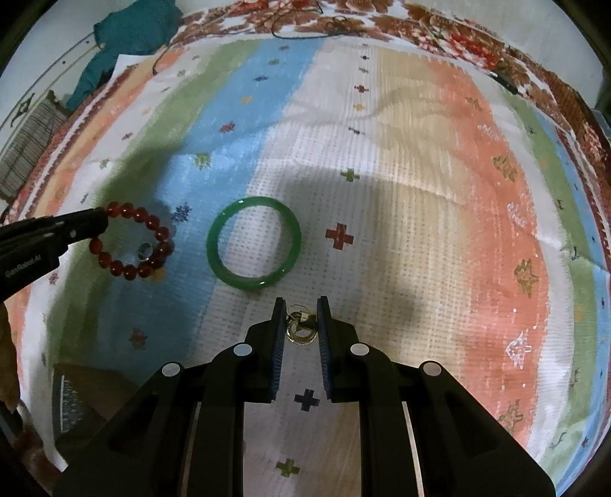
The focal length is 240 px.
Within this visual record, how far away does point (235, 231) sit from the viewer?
17.8 cm

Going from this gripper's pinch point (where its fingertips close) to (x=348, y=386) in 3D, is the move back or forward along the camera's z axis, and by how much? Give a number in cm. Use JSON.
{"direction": "back", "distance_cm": 6.2}

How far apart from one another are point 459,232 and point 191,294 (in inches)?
8.73

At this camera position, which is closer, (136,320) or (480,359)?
(480,359)

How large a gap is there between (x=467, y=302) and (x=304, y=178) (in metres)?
0.167

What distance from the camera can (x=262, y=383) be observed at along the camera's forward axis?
0.068 meters

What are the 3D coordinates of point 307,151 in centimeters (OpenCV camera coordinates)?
(0.2, -8.9, 20.1)

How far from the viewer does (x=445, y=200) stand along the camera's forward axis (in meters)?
0.178

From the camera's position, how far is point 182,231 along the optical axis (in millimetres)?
182

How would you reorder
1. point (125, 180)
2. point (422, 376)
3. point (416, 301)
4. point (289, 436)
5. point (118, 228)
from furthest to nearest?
point (125, 180), point (118, 228), point (416, 301), point (289, 436), point (422, 376)

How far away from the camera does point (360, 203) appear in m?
0.179

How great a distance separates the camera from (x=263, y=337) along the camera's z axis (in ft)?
0.301

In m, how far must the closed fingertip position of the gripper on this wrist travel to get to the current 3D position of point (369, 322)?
0.047

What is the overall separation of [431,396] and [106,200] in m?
0.329

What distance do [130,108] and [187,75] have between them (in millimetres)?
122

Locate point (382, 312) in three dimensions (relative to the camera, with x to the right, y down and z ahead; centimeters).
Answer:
(5.2, 4.2, 14.9)

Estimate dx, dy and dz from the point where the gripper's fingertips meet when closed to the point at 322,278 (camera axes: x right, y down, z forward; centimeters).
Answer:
(1.1, -1.7, 3.1)

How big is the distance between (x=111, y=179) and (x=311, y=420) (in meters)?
0.334

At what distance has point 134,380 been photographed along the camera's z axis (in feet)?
0.443

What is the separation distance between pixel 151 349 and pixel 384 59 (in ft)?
1.655

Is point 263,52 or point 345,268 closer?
point 345,268

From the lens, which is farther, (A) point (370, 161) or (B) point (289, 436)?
(A) point (370, 161)

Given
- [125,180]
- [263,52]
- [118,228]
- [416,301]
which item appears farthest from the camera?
[263,52]

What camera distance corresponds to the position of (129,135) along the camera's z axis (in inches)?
9.77

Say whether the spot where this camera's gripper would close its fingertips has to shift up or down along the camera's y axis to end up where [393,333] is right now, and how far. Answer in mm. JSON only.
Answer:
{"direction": "down", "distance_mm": 20}

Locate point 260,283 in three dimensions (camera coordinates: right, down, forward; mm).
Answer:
(-31, 23, 162)

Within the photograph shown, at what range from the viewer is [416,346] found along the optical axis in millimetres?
139
